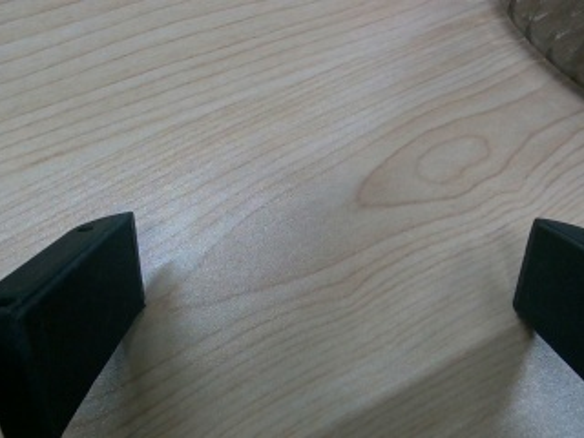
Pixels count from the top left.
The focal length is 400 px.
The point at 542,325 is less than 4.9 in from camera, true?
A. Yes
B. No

A

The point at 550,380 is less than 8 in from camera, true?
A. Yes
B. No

A

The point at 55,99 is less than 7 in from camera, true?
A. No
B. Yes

B

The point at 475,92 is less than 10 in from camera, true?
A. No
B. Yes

B

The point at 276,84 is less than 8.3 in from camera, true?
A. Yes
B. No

A

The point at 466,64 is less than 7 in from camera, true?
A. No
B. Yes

B

